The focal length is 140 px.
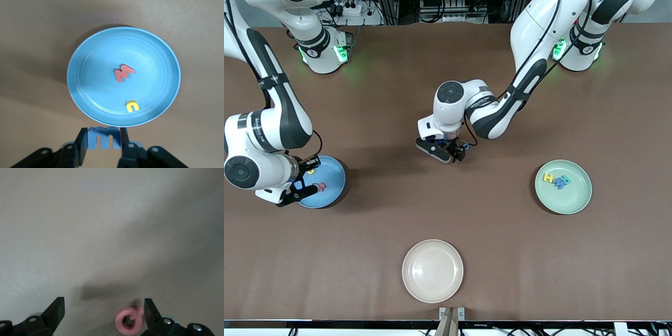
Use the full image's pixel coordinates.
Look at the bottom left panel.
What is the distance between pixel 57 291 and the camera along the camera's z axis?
0.557ft

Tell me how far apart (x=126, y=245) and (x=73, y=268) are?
0.072 metres

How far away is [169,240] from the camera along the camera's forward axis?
0.172 m

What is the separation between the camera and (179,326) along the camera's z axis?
0.106 metres

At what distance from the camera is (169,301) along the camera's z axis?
17.3 cm

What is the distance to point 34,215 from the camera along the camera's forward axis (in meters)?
0.169

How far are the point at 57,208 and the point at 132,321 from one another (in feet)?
0.562

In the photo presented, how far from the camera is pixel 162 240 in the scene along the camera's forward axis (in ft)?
0.565

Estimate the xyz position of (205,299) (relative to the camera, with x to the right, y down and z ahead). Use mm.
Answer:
(119, 60, 174)

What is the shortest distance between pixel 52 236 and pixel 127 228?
9.5 centimetres

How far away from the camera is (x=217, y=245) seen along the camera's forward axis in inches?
6.83

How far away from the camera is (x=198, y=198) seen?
173 mm

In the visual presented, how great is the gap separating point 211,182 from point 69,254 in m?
0.203

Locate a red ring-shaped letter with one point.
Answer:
(129, 324)

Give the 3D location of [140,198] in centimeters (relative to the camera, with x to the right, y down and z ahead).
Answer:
(3.5, -7.0, 17.1)
